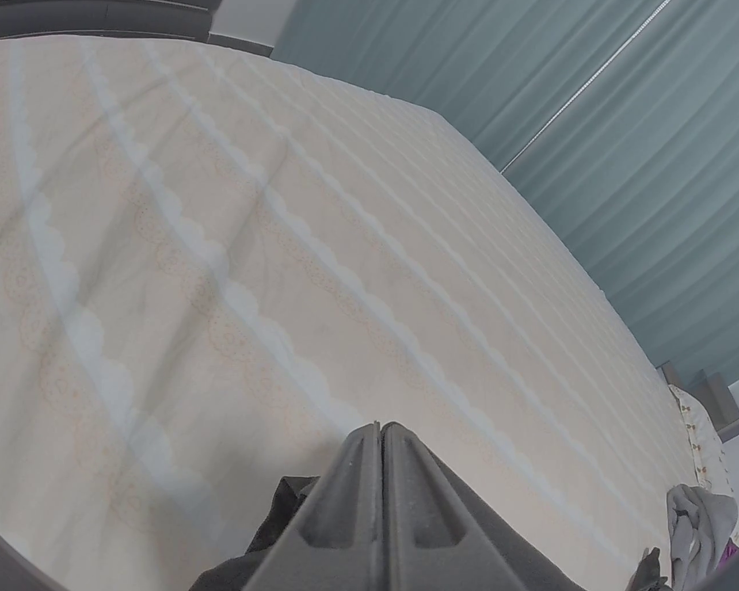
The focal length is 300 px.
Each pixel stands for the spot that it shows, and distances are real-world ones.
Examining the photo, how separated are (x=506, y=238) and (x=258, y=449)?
1.681 feet

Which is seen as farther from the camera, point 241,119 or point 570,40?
point 570,40

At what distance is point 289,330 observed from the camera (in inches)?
6.49

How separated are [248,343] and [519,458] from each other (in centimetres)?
21.5

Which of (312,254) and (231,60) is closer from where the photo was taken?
(312,254)

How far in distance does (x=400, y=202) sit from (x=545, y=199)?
114.8cm

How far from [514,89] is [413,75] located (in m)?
0.495

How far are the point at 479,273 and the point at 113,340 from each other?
1.127 ft

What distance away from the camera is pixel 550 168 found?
42.90 inches

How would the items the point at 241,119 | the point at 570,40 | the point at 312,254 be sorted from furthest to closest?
the point at 570,40 > the point at 241,119 > the point at 312,254

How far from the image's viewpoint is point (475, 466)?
17.9 centimetres

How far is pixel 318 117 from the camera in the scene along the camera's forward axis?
356 millimetres

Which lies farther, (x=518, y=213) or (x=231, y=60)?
(x=518, y=213)

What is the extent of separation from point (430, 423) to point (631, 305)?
1.505 m

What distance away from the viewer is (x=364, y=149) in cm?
37.1

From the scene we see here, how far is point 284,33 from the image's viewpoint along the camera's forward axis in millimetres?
1493

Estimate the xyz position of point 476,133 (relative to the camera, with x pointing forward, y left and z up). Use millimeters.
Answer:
(1195, -484, 736)

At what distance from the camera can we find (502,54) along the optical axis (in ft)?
3.247

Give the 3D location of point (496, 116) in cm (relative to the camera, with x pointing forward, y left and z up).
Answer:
(111.9, -55.6, 78.8)

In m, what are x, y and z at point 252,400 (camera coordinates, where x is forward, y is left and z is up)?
(0.132, 0.055, -0.050)

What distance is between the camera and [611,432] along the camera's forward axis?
0.325 meters

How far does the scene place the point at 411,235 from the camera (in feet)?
0.989

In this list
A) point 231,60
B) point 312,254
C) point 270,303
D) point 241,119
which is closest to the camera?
point 270,303
